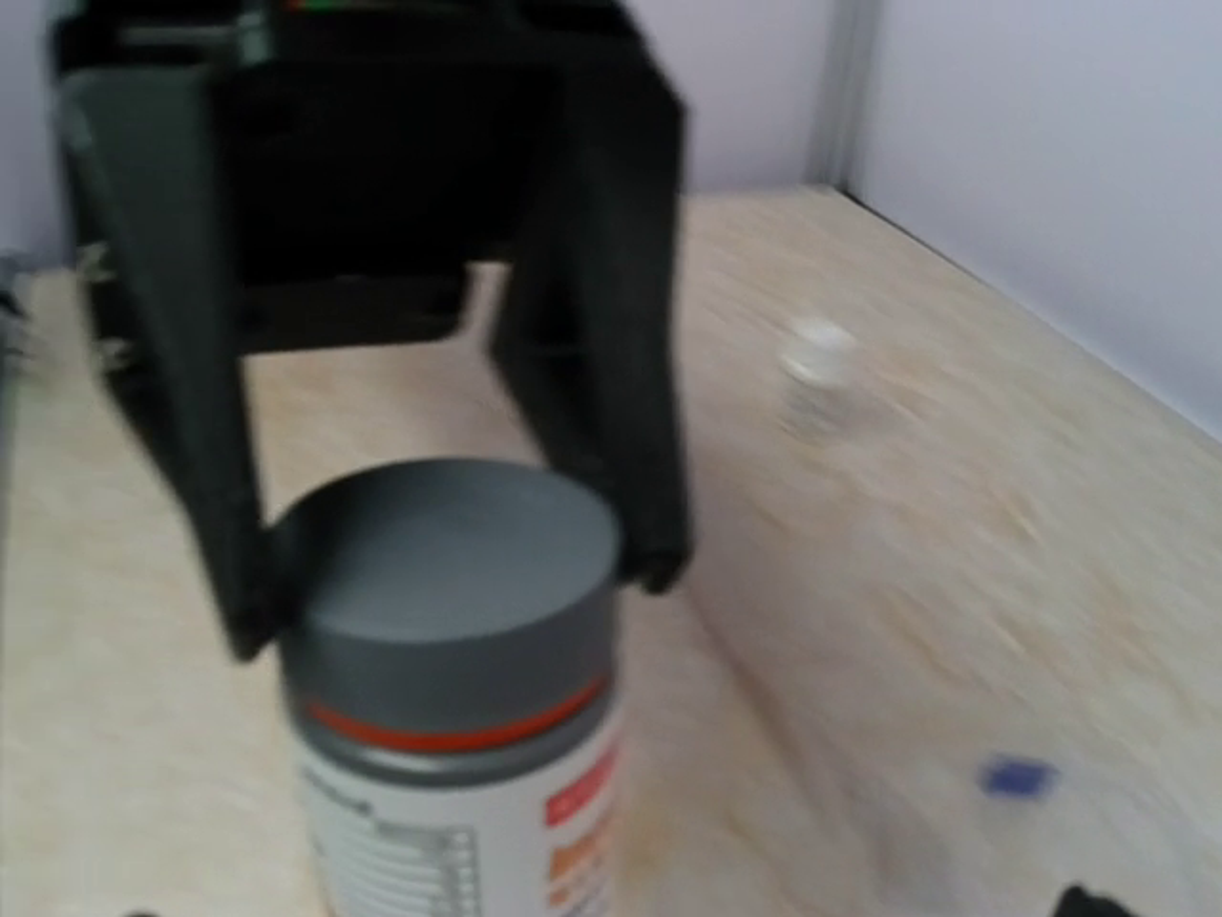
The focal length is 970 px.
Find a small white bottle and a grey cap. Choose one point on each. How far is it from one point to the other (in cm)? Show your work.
Small white bottle: at (821, 352), depth ≈ 51.0 cm
Grey cap: at (451, 583), depth ≈ 12.6 cm
Gap across the image ≈ 15.5 cm
Depth gap = 51.0 - 12.6 = 38.4 cm
Total distance = √(gap across the image² + depth gap²) = √(15.5² + 38.4²) = 41.4 cm
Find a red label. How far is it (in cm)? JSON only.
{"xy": [575, 797], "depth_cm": 13.5}
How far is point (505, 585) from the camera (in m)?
0.126
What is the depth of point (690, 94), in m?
0.844
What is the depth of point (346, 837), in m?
0.130
